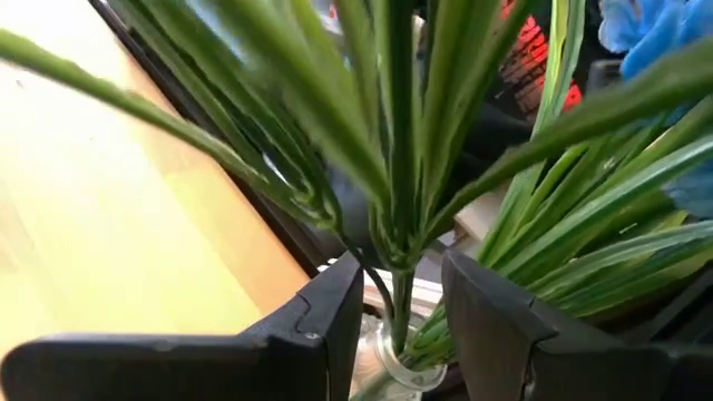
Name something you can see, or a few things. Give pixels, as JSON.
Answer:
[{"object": "clear vase", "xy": [403, 359]}]

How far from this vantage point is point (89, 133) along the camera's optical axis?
275 millimetres

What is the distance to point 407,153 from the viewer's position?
8.2cm

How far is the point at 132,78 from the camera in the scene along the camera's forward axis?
0.328 m

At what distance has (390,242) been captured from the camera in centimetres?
9.6

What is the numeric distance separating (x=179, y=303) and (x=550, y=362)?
23.4cm

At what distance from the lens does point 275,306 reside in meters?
0.261

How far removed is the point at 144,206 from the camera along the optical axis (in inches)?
10.19

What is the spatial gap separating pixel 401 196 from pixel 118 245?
22.4 cm

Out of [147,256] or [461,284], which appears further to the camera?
[147,256]

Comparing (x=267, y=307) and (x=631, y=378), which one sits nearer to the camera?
(x=631, y=378)

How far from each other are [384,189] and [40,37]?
1.259 feet

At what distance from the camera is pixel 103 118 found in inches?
11.33

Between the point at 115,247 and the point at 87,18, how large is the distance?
263mm

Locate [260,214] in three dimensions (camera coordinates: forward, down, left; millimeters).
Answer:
(305, 8, 84)

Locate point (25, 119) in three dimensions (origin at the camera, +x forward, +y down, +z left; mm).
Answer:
(256, -61, 240)

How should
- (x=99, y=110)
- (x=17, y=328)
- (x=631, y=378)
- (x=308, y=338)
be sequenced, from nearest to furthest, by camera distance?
(x=631, y=378) < (x=308, y=338) < (x=17, y=328) < (x=99, y=110)

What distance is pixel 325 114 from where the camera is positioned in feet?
0.244
